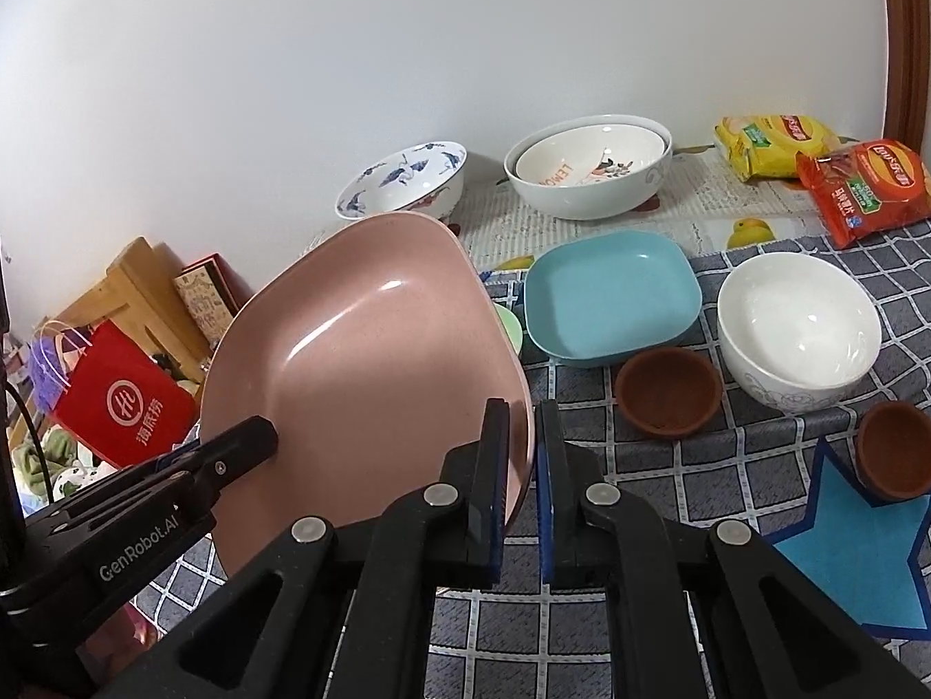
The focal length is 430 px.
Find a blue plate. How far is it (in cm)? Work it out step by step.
Location: (601, 299)
Opposite edges: (526, 321), (693, 273)
Apparent size = √((693 - 526)² + (321 - 273)²) = 174 px
Actual size ≈ 14.6 cm
Distance = focal length × actual size / apparent size = 430 × 14.6 / 174 = 36.1 cm
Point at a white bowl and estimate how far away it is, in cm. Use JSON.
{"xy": [800, 334], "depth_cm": 26.8}
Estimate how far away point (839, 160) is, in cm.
33.1
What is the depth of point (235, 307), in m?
0.75
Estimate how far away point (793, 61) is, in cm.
43.8
